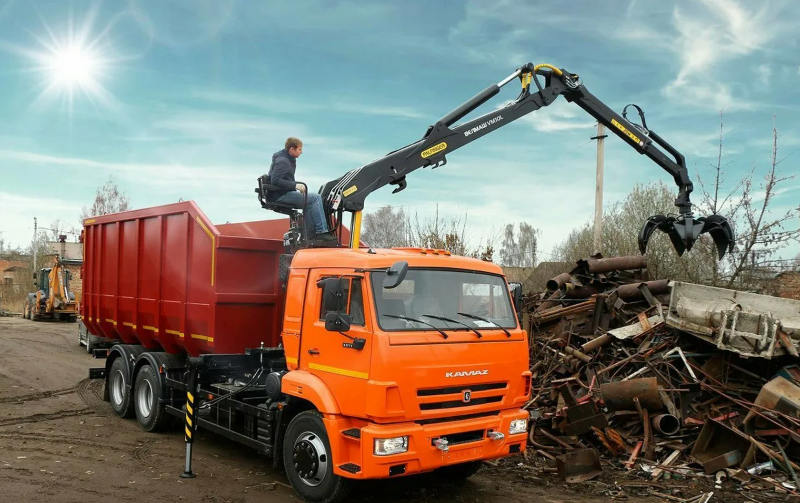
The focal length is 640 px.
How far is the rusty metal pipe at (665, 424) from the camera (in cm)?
821.9
